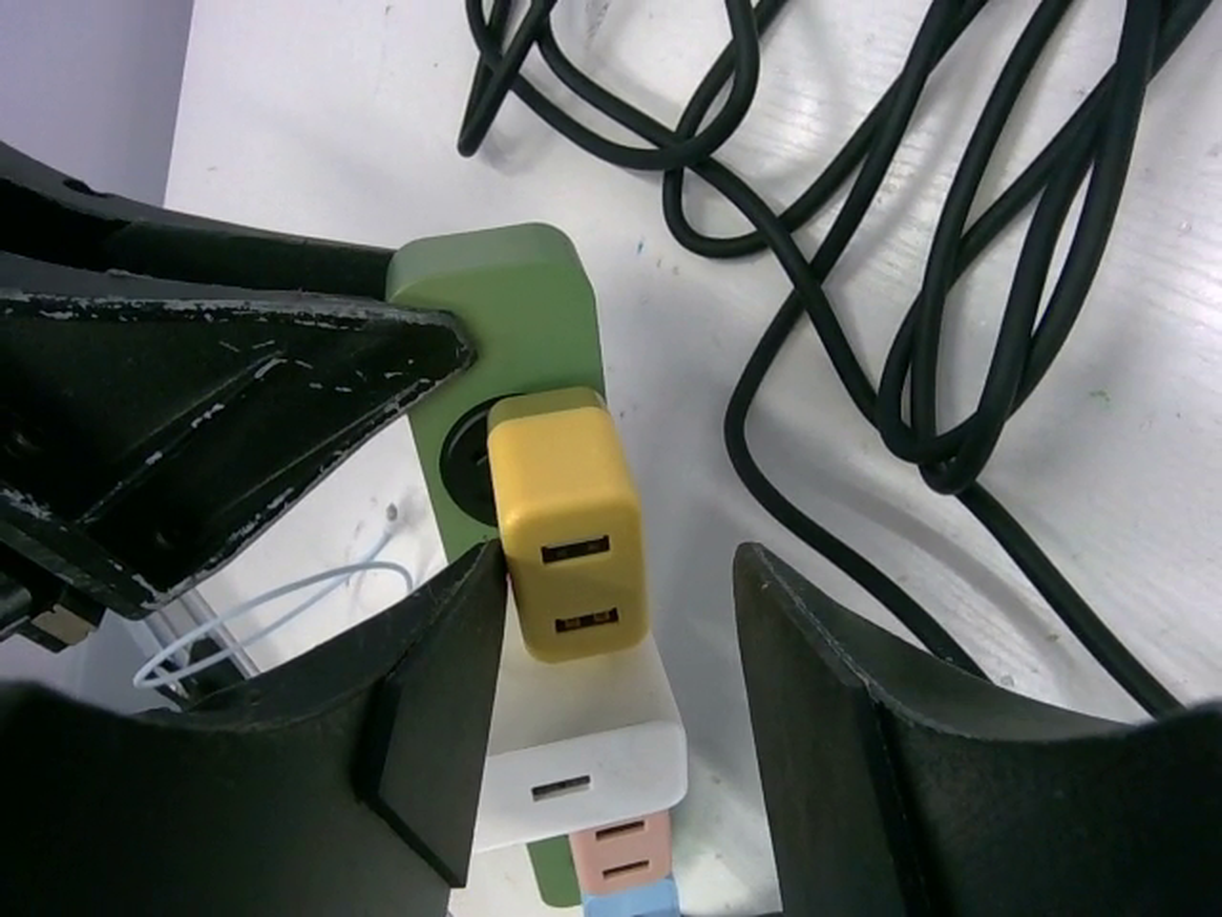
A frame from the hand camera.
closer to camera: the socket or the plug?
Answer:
the plug
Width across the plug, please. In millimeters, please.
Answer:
25 millimetres
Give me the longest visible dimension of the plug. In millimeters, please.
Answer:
50 millimetres
